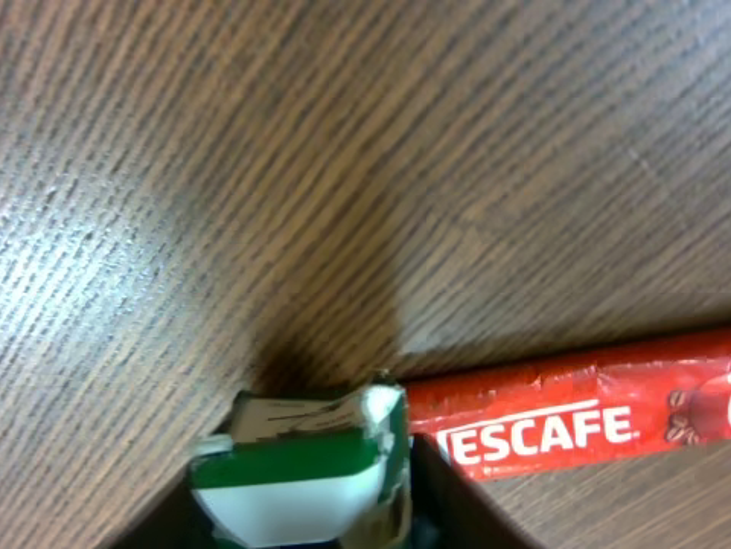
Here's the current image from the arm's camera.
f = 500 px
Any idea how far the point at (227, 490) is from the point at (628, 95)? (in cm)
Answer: 8.9 centimetres
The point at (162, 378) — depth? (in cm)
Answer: 10.1 centimetres
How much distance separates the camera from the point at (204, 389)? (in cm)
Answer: 10.4 centimetres
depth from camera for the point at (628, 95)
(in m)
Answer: 0.086 metres
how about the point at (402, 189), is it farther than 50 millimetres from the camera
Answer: yes
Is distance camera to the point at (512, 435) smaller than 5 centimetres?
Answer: no
